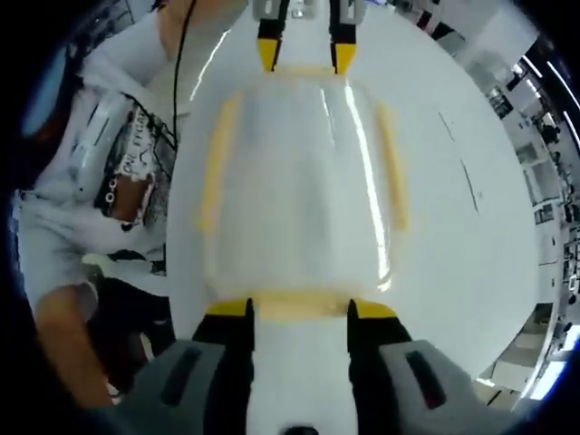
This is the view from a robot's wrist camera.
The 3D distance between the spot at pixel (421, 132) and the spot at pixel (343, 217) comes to 26.2 cm.
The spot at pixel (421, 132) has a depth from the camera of 30.1 cm.
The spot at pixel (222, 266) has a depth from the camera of 22.2 cm.
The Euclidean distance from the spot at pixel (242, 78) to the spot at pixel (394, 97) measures 32.7 cm.
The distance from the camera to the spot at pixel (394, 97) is 31.8 cm.
